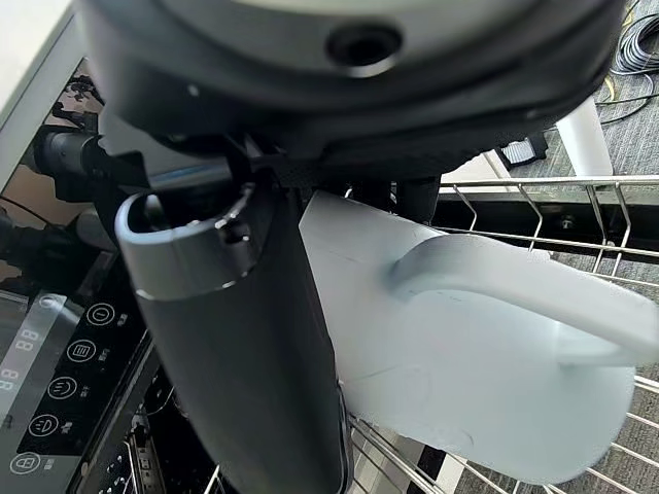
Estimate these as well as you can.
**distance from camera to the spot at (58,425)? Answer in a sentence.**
From the viewpoint of this photo, the spot at (58,425) is 18.9 cm away.

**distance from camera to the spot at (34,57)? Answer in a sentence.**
From the viewpoint of this photo, the spot at (34,57) is 14.0 cm away.

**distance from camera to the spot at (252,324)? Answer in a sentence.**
From the viewpoint of this photo, the spot at (252,324) is 6.2 cm away.

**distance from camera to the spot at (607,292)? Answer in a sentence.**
From the viewpoint of this photo, the spot at (607,292) is 8.7 cm away.

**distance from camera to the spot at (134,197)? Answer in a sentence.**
From the viewpoint of this photo, the spot at (134,197) is 5.9 cm away.

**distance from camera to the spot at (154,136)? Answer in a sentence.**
From the viewpoint of this photo, the spot at (154,136) is 5.5 cm away.

